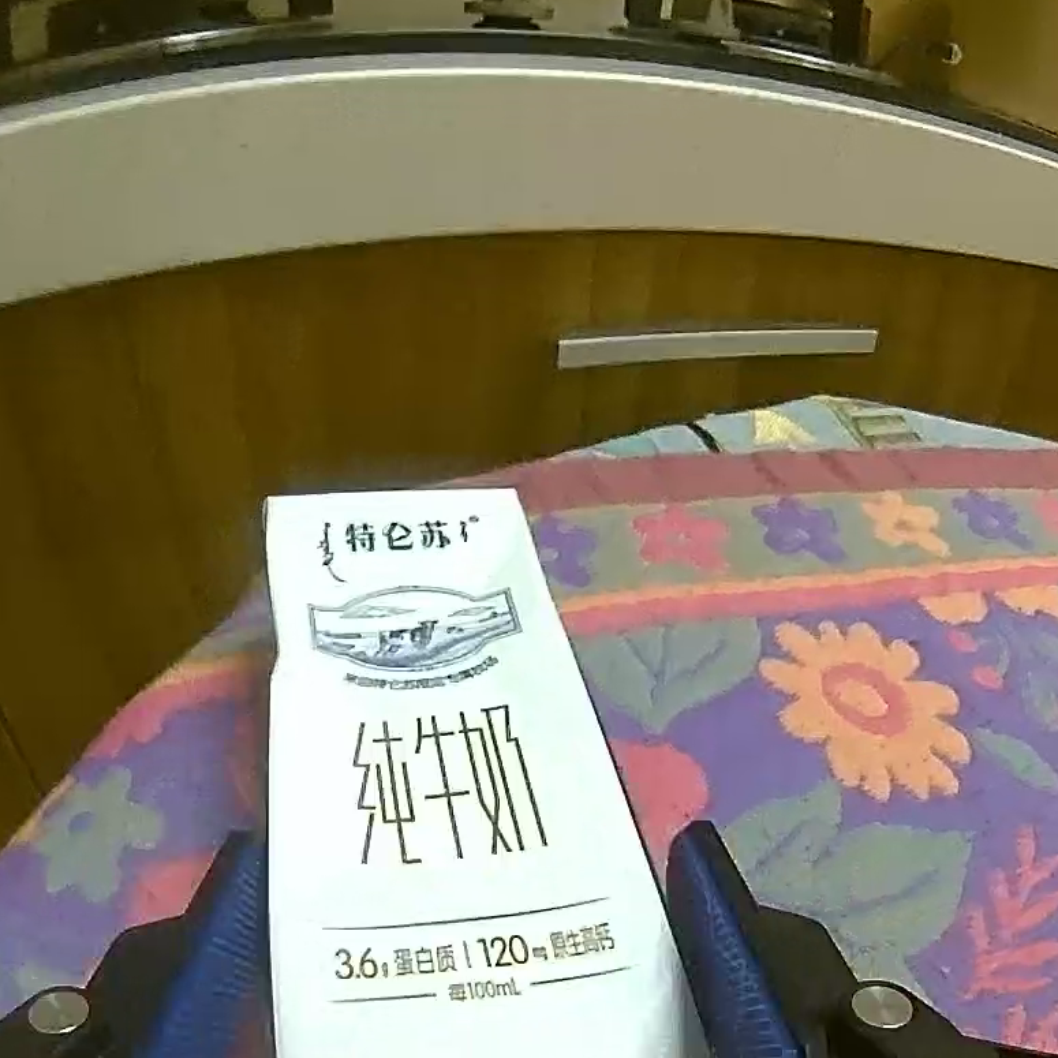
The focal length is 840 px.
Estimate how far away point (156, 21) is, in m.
0.354
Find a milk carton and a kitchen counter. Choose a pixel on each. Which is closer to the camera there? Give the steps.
Milk carton: pixel (463, 827), depth ≈ 11.8 cm
Kitchen counter: pixel (340, 145), depth ≈ 20.2 cm
Compare the depths: 11.8 < 20.2
Answer: milk carton
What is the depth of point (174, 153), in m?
0.189
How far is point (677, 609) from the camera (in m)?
0.209
